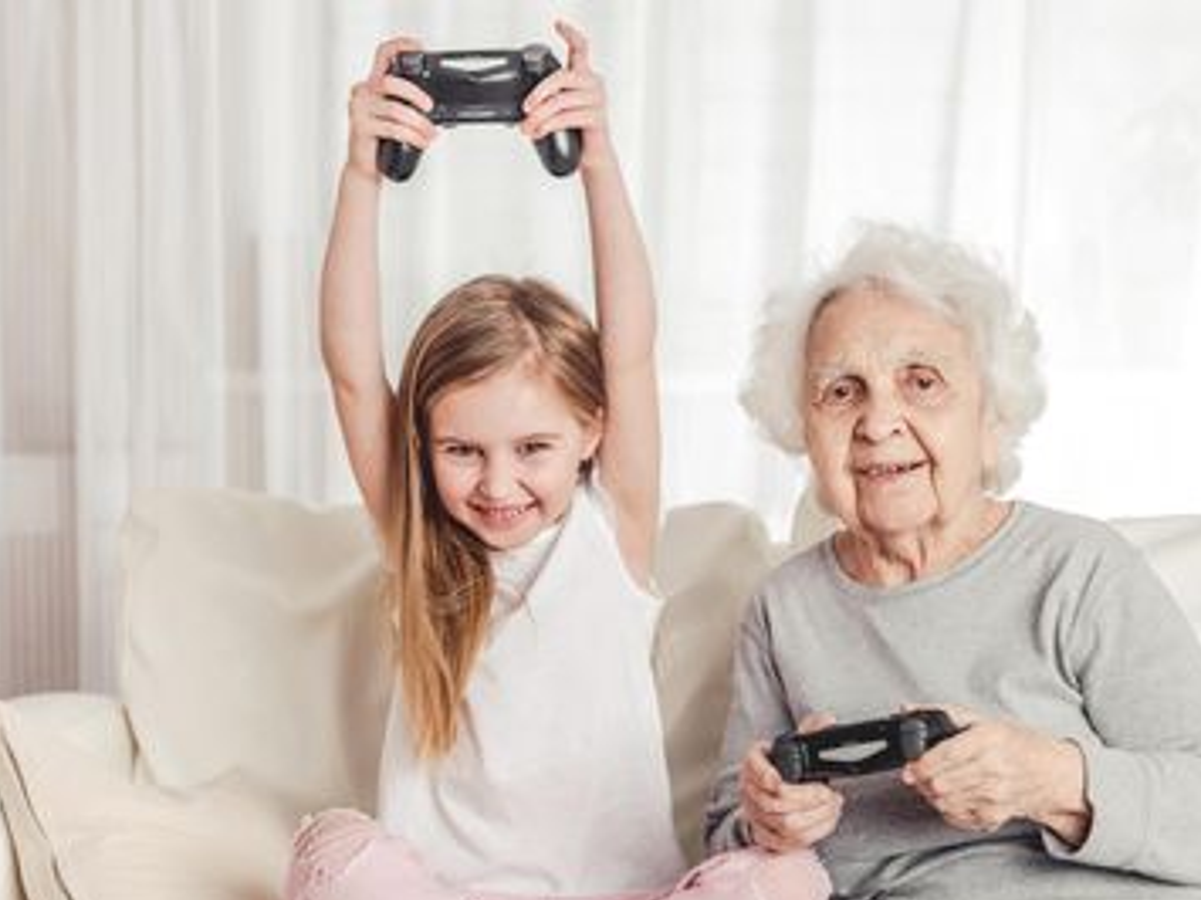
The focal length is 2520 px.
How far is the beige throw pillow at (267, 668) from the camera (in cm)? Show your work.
Edge pixels: (289, 500), (289, 804)
Actual size: about 29.9 cm
Apparent size = 804 - 500 = 304 px
Distance from the camera = focal length * actual size / apparent size = 2520 * 29.9 / 304 = 247.9 cm
